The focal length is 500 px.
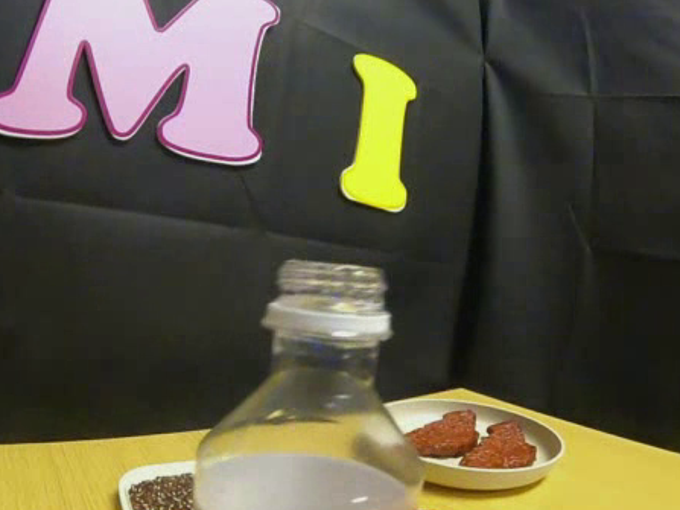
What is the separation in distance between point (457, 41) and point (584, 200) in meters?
0.516

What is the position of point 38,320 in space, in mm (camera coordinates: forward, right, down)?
(435, -304, 68)

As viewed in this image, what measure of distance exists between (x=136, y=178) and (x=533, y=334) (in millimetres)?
885

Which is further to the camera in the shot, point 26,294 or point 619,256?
point 619,256

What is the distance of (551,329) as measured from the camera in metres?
1.019

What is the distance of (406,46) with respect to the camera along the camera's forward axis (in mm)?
922

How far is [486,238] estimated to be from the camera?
112.5 centimetres

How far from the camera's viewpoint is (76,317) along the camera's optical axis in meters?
0.466

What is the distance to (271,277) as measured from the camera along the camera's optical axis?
2.202ft

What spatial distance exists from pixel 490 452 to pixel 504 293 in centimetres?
69.8

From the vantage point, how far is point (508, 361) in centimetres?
105.2

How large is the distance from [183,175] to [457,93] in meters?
0.748

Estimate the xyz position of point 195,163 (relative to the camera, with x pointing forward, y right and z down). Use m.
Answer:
(0.578, -0.171, -0.130)

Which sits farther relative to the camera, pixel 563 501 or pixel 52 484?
pixel 563 501

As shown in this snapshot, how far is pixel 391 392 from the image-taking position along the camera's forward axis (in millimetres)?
893

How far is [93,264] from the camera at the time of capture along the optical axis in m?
0.483

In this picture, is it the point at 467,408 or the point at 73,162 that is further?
the point at 467,408
